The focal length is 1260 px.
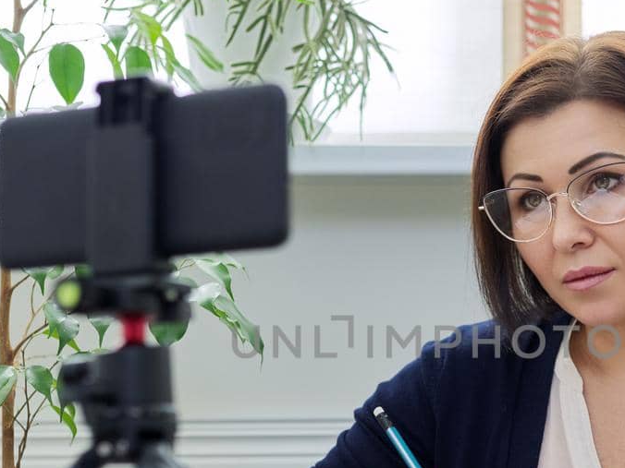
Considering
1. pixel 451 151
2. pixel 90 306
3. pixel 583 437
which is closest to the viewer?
pixel 90 306

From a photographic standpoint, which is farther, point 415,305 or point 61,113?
point 415,305

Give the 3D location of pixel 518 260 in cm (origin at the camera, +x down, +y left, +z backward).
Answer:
(3, -26, -158)

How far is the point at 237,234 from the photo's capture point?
0.54 metres

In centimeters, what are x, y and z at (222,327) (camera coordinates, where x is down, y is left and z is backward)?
(14, 13, -189)

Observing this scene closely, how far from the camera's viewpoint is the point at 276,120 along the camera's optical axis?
534 millimetres

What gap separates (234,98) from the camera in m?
0.55

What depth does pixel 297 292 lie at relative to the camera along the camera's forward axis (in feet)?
6.20

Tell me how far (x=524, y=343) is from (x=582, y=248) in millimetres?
230

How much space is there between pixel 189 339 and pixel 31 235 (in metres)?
1.29

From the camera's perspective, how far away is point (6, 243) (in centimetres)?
61

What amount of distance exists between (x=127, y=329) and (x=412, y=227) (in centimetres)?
136

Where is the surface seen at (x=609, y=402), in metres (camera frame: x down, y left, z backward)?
(0.19, -0.34, -1.44)

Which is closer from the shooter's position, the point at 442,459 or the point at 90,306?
the point at 90,306

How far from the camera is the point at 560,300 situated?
4.63 feet

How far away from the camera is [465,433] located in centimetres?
146

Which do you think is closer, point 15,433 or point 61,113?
point 61,113

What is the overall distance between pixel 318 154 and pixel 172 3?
0.97ft

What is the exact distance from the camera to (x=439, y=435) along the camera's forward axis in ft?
4.90

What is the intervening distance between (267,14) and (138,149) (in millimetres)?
1317

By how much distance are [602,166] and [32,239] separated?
90 centimetres

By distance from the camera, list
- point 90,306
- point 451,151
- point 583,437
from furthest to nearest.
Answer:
point 451,151 → point 583,437 → point 90,306

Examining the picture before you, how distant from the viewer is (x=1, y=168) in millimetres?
615
